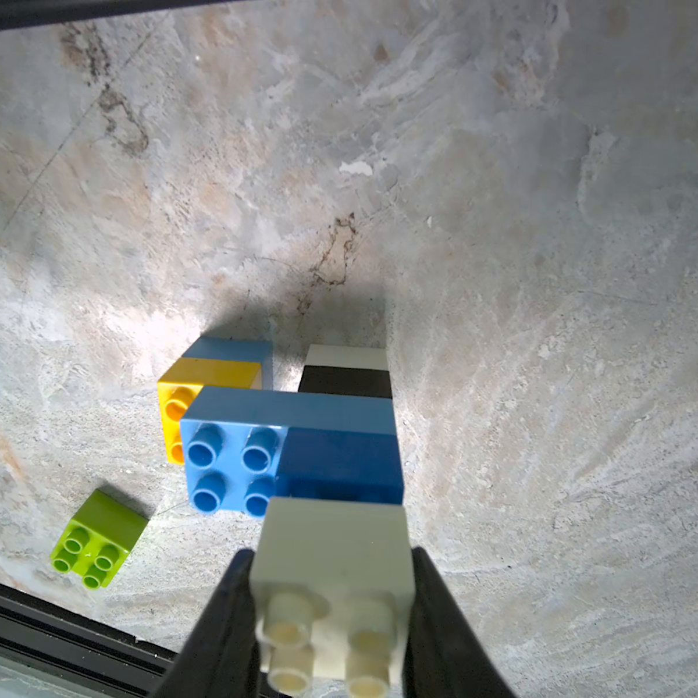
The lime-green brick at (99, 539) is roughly three centimetres across.
